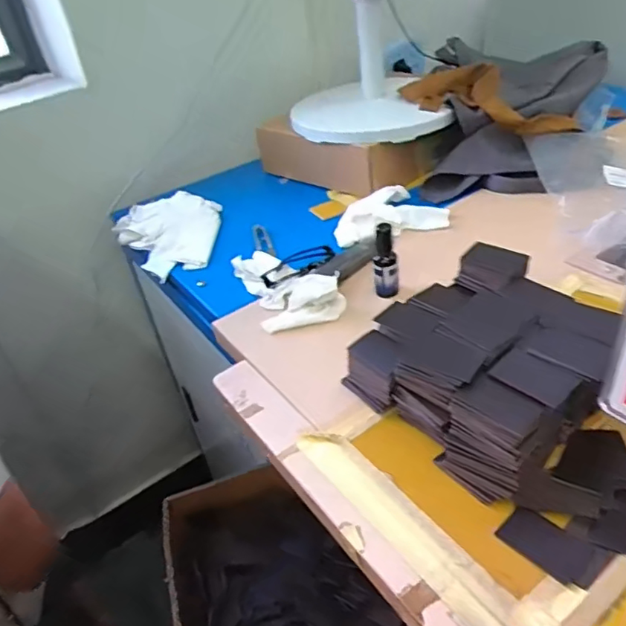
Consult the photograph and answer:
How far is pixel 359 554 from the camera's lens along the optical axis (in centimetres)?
40.5

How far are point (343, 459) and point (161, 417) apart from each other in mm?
838

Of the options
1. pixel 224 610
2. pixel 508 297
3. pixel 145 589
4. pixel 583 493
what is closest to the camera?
pixel 583 493

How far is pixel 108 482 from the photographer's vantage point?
46.53 inches

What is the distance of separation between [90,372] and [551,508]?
848mm

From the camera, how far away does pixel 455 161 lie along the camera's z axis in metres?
0.852

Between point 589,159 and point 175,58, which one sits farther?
point 175,58

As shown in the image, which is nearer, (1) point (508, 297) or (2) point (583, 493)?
(2) point (583, 493)

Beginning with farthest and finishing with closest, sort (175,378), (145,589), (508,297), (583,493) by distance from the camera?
(145,589)
(175,378)
(508,297)
(583,493)

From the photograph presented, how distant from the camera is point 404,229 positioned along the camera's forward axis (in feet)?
2.523

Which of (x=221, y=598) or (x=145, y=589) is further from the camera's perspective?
(x=145, y=589)

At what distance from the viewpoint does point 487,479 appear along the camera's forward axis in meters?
0.412

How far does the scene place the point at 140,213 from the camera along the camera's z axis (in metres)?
0.871

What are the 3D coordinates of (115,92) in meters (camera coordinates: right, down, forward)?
(-0.310, -0.346, 0.874)

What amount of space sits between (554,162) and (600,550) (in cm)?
59.4

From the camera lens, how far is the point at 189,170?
105.1 centimetres

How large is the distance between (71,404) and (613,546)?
0.917 m

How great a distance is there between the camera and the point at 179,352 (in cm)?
116.9

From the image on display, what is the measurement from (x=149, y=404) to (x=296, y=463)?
0.774 meters

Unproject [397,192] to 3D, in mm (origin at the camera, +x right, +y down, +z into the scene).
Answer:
(125, -178, 825)

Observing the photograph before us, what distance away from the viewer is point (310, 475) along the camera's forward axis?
45.8cm

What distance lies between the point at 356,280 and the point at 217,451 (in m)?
0.814

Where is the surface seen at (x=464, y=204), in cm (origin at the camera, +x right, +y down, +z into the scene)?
(21.6, -15.6, 79.6)
